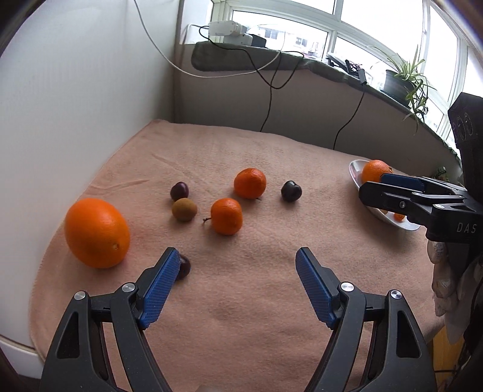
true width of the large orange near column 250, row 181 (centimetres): 3.9
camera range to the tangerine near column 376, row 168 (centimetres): 24.7
